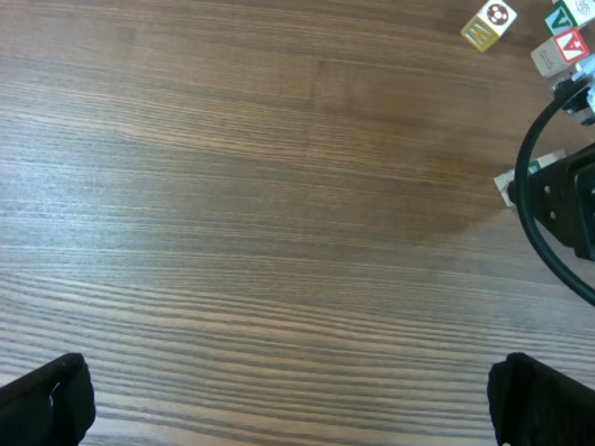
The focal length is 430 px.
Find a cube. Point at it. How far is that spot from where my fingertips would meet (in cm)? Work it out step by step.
Where the fingertips would meet: pixel (294, 376), depth ≈ 9.5 cm
Cube: pixel (487, 25), depth ≈ 38.5 cm
Forward = object depth - fingertip depth = 38.5 - 9.5 = 29.0 cm
Right of the fingertips ≈ 17.4 cm
Down from the fingertips ≈ -21.8 cm
Distance = √(forward² + right² + down²) = √(29.0² + 17.4² + (-21.8)²) = 40.2 cm
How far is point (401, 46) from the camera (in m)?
0.403
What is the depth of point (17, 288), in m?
0.331
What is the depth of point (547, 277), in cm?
39.4
